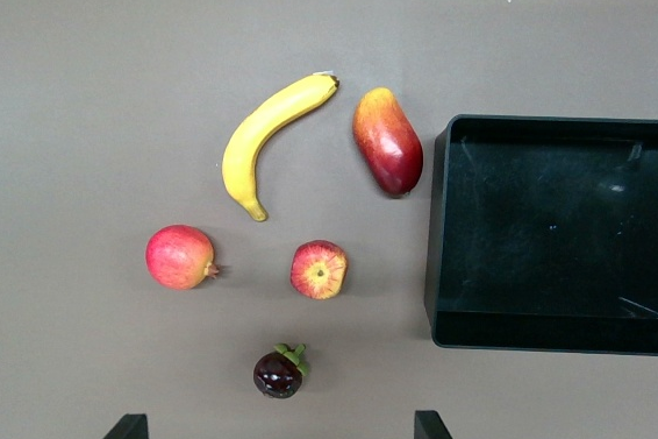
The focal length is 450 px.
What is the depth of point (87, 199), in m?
0.570
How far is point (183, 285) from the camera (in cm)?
52.8
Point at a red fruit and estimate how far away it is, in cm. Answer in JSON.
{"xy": [178, 252], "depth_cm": 50.9}
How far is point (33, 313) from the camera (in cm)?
60.2
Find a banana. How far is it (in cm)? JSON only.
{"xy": [300, 98], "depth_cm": 50.7}
